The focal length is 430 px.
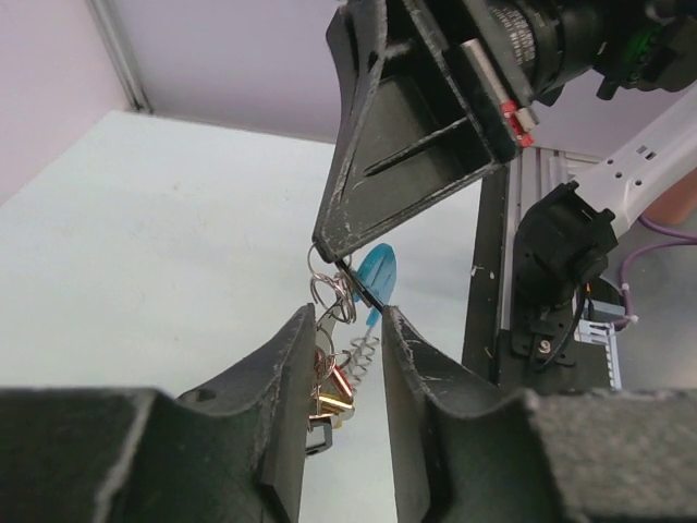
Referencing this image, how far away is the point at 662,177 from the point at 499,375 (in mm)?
249

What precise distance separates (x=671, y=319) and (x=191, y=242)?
623 millimetres

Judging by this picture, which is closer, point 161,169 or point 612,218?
point 612,218

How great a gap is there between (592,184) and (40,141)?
796 mm

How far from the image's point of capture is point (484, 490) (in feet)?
0.142

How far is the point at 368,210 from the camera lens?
0.167 m

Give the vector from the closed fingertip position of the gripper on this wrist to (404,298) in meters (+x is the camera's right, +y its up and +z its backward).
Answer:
(0.067, -0.024, -0.384)

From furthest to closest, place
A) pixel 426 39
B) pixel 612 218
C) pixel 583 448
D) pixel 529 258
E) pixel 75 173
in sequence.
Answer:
pixel 75 173
pixel 529 258
pixel 612 218
pixel 426 39
pixel 583 448

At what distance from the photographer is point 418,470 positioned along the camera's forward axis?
2.45 inches

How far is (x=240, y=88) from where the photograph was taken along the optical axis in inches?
31.32

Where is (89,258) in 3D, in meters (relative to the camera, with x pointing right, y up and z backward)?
(-0.356, 0.008, -0.572)

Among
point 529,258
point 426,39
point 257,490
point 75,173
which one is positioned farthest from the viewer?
point 75,173

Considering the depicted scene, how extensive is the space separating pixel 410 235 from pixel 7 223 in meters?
0.583

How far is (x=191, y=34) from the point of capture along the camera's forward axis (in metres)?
0.739

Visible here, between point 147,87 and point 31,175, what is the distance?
29.5cm

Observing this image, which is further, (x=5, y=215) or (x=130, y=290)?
(x=5, y=215)

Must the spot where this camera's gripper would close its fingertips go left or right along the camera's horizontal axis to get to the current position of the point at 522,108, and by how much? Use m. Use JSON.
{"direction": "right", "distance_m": 0.070}

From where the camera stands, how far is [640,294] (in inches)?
20.89

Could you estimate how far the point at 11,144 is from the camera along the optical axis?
635 millimetres

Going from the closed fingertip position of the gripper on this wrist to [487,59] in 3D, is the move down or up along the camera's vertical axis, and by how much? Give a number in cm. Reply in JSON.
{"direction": "up", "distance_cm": 10.1}

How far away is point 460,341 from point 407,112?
366 millimetres

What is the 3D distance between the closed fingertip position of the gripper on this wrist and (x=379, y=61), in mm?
102

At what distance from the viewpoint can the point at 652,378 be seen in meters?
0.459

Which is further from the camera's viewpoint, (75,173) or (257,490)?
(75,173)

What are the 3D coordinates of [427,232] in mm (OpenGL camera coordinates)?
(107, 46, -607)

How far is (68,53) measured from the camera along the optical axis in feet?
2.292

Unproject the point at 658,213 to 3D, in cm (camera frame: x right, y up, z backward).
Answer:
(44.2, 7.5, -60.8)
